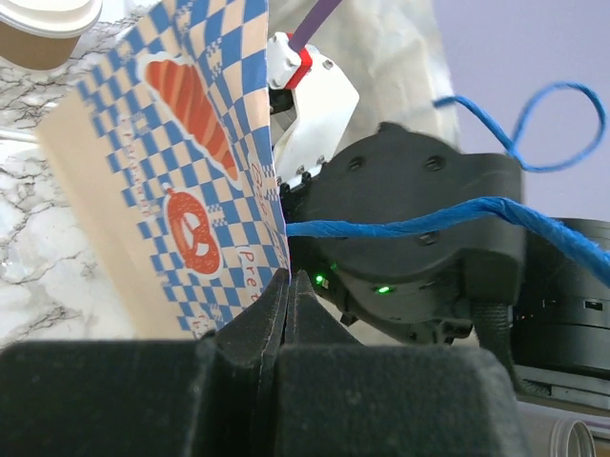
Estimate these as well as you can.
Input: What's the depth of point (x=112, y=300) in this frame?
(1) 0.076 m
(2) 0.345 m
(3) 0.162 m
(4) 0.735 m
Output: 2
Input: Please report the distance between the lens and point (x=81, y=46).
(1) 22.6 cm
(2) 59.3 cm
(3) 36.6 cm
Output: 3
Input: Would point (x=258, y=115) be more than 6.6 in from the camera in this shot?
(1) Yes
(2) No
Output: 2
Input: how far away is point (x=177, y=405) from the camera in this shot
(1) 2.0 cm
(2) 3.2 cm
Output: 2
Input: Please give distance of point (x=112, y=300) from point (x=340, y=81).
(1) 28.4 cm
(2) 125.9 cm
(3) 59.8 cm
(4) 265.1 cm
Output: 1
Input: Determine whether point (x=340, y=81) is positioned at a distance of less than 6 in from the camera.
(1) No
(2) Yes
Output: 1
